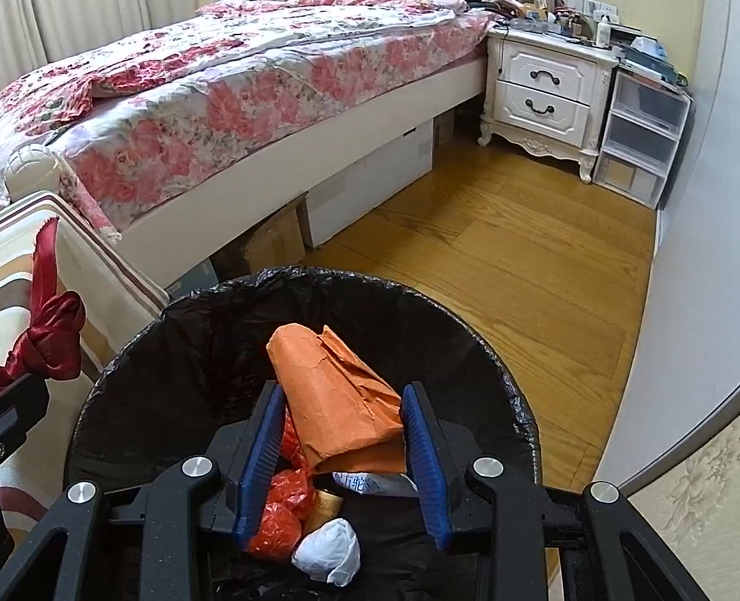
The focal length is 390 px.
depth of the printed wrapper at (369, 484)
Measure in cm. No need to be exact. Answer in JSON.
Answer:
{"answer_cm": 25}
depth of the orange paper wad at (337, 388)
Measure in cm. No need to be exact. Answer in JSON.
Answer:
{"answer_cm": 11}
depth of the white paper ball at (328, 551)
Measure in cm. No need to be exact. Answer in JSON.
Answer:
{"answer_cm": 22}
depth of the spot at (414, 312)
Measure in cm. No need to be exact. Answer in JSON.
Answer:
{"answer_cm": 26}
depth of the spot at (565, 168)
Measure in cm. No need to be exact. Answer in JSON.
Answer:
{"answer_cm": 151}
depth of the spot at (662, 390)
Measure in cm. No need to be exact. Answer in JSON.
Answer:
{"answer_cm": 52}
